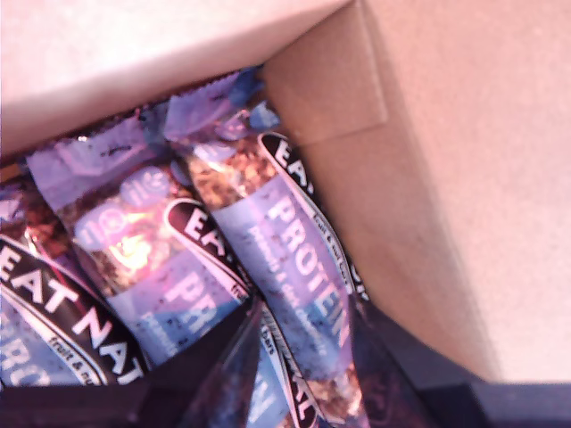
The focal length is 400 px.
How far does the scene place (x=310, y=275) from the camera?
122mm

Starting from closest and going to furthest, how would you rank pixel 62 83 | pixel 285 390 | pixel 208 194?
pixel 62 83 < pixel 208 194 < pixel 285 390

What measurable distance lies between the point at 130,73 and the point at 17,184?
2.29 inches

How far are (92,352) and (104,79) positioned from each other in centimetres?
7.8

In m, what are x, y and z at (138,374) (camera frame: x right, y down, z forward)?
(-0.047, 0.048, 0.124)

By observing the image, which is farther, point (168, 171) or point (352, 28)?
point (168, 171)

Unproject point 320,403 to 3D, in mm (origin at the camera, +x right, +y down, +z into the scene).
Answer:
(11, 67, 147)

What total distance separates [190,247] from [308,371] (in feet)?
0.21

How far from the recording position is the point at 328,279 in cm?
12.7

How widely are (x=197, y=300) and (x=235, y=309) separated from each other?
1.1cm

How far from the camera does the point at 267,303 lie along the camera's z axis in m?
0.13

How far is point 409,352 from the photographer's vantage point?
0.09 metres

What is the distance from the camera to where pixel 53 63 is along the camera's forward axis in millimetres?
61

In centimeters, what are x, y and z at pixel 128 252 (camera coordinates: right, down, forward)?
(-4.4, 0.9, 10.9)

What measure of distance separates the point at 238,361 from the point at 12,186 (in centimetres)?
7.4

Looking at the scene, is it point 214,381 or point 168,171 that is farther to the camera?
point 168,171

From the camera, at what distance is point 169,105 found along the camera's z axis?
10.6cm

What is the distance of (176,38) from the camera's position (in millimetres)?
68

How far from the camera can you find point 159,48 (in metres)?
0.07

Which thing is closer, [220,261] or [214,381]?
[214,381]

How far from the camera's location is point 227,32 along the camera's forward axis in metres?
0.07

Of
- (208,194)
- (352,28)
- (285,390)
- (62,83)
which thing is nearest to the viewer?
(62,83)
